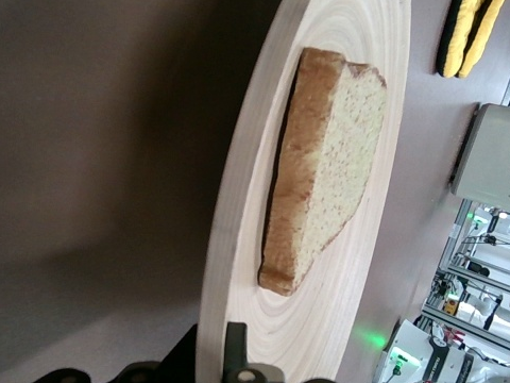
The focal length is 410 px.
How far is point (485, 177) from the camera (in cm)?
103.0
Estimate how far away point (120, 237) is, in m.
0.168
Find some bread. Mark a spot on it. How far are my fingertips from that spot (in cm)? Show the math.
Where the fingertips would meet: pixel (213, 362), depth ≈ 16.4 cm
Bread: pixel (338, 101), depth ≈ 16.0 cm
Ahead = object depth − fingertip depth = 16.0 − 16.4 = -0.4 cm
Right of the fingertips ≈ 4.9 cm
Down from the fingertips ≈ -10.3 cm
Straight-line distance = √(ahead² + right² + down²) = √((-0.4)² + 4.9² + (-10.3)²) = 11.4 cm
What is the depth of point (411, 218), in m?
0.766
